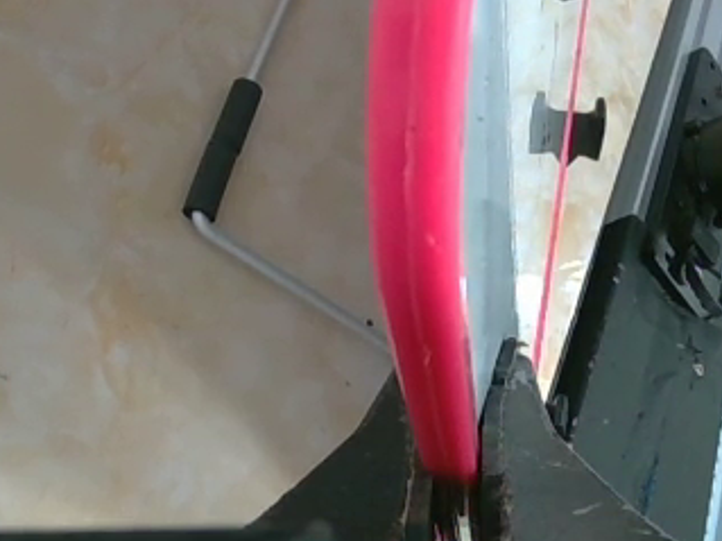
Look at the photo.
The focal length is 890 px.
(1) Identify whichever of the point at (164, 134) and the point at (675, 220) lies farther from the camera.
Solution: The point at (675, 220).
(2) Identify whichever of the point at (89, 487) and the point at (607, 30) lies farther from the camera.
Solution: The point at (607, 30).
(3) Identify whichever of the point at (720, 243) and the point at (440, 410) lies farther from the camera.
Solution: The point at (720, 243).
